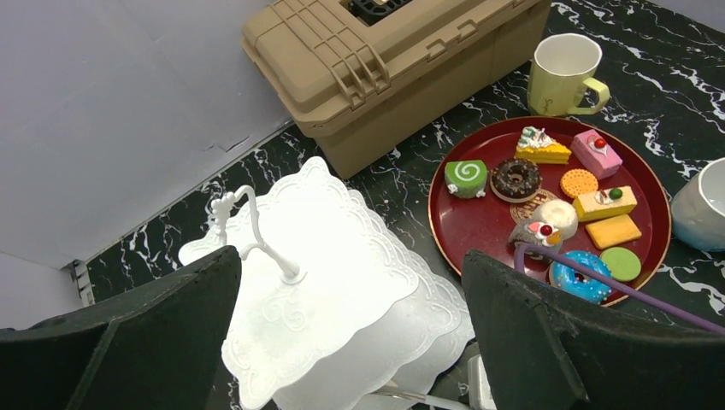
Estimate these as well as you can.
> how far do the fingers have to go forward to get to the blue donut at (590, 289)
12.2 cm
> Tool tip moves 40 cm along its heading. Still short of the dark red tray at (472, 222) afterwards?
No
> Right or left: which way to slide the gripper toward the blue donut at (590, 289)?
Right
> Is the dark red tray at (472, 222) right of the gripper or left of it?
Right
